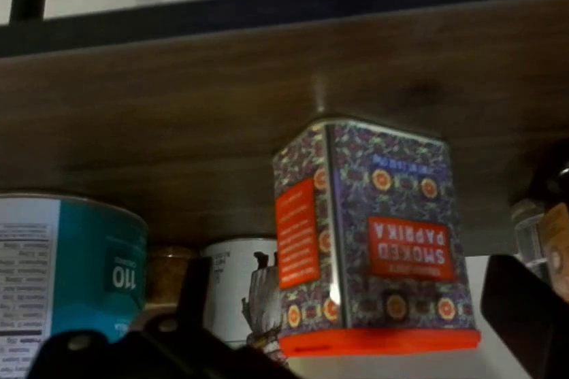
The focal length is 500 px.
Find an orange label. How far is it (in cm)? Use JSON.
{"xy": [410, 251], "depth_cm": 16.6}
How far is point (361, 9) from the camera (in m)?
0.131
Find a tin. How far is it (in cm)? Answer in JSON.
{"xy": [374, 282], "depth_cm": 15.6}
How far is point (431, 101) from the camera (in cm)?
16.8
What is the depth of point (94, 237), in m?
0.235
